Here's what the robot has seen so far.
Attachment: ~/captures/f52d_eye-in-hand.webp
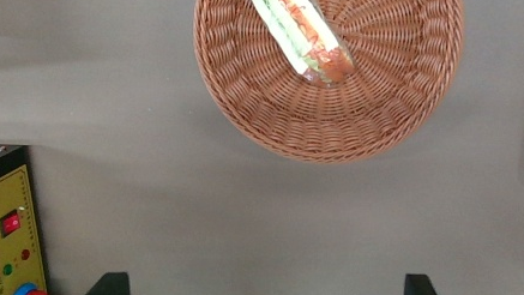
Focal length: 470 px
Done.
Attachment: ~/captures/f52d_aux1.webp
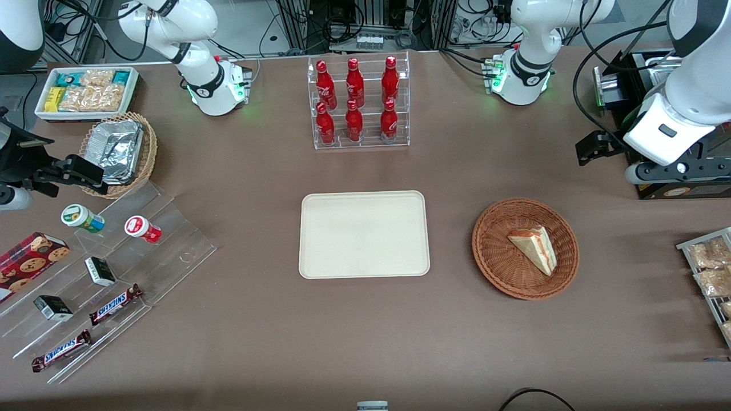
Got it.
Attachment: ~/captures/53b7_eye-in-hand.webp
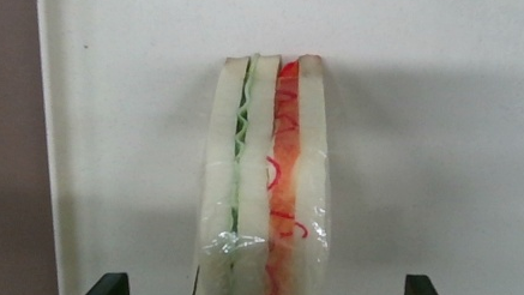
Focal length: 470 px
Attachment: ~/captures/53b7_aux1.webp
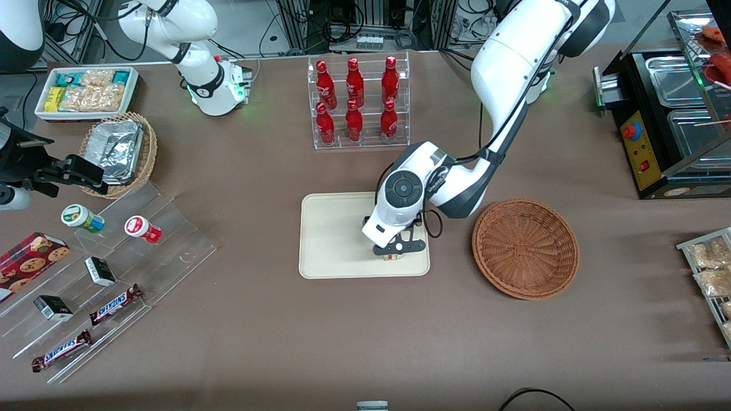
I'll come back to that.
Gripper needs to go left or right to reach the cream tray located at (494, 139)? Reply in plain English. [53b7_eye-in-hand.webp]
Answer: My answer: right.
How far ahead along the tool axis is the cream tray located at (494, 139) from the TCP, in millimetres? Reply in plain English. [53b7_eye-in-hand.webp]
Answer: 86 mm forward.
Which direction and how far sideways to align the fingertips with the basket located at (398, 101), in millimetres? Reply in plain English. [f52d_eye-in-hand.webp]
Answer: About 125 mm right, I think.
